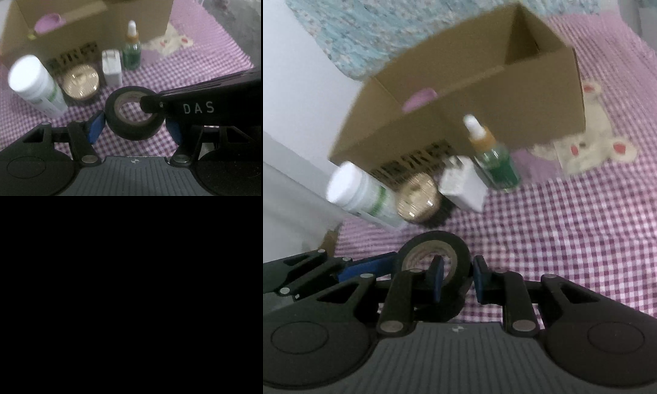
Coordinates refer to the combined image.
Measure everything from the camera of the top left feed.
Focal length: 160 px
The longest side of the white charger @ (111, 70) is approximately 63 mm.
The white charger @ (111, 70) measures 30 mm across.
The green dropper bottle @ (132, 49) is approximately 27 mm in width.
